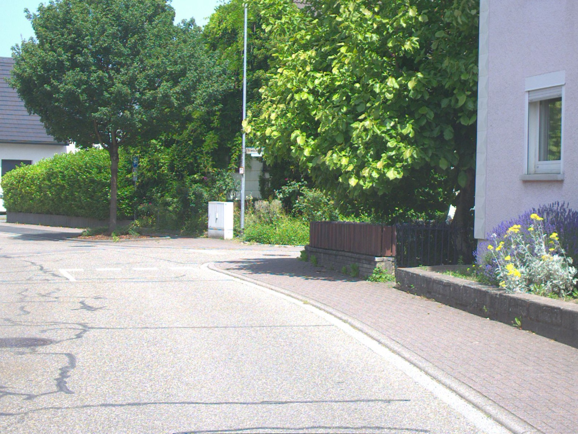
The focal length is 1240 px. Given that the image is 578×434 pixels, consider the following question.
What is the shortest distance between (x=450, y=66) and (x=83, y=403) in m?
12.5

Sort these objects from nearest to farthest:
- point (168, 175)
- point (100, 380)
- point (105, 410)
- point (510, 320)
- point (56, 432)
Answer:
point (56, 432), point (105, 410), point (100, 380), point (510, 320), point (168, 175)

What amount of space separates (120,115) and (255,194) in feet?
16.2

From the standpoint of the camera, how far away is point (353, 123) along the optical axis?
20.5 m

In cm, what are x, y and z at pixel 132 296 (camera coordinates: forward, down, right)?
(1901, 121, -241)

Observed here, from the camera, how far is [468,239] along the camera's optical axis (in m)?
22.2

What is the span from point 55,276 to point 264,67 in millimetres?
19763

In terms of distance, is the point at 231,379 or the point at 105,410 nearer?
the point at 105,410

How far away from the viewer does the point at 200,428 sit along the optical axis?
8312 millimetres

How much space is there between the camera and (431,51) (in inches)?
838

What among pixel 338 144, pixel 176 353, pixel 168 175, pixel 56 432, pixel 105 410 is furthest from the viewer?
pixel 168 175

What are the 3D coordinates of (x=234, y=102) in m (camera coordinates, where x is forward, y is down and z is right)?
(43.78, -4.01, -1.91)

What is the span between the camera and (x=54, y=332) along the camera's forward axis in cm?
1404

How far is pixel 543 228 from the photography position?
14700 millimetres

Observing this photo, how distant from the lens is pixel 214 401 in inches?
366

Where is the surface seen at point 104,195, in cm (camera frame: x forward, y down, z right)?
(4842, -84, -722)

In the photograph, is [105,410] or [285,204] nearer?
[105,410]

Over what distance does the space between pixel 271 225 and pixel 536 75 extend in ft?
66.4

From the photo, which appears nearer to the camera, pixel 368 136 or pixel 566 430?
pixel 566 430

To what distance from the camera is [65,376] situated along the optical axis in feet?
34.8

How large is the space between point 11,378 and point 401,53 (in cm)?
1110

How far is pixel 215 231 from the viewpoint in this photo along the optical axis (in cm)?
4097

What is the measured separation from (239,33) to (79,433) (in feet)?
118
